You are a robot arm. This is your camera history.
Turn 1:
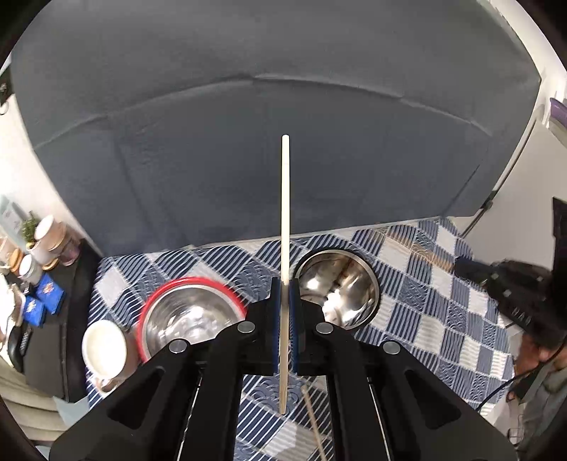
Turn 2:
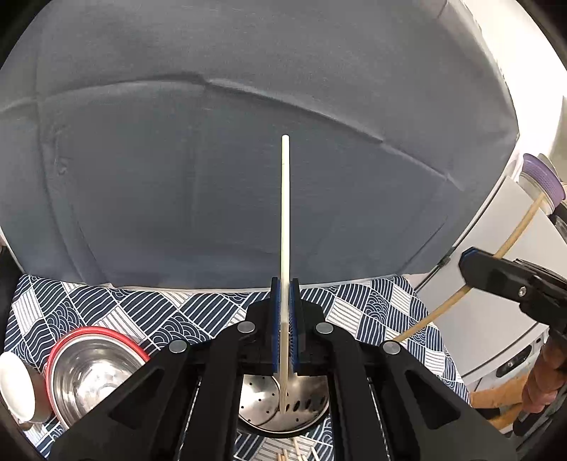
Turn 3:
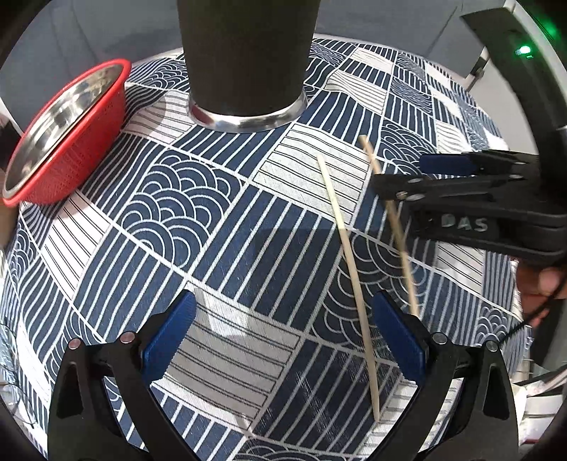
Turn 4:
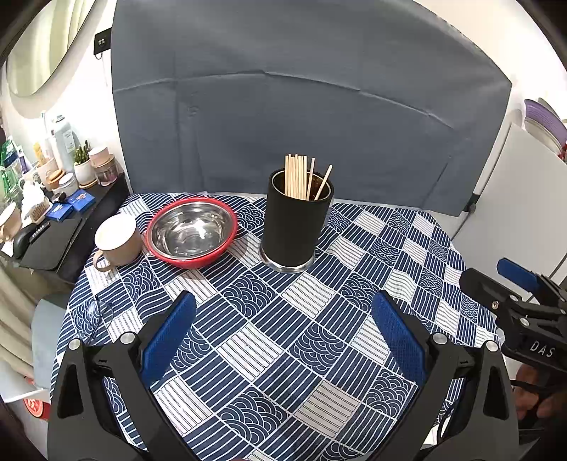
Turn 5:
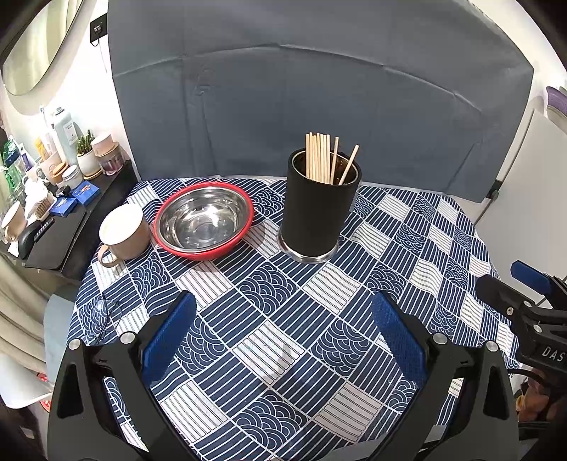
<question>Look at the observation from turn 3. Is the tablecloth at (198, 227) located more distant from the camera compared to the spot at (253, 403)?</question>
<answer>yes</answer>
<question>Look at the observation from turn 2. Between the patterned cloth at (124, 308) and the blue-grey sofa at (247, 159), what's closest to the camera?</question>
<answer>the blue-grey sofa</answer>
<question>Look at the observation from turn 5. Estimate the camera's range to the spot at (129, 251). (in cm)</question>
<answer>32.0 centimetres</answer>
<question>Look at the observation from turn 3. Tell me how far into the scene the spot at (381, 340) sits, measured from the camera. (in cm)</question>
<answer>11.4 centimetres</answer>
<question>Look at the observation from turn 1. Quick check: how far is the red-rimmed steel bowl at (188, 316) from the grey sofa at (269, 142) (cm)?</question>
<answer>30.2 centimetres</answer>
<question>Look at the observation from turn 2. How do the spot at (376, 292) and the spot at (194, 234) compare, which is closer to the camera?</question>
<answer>the spot at (194, 234)</answer>
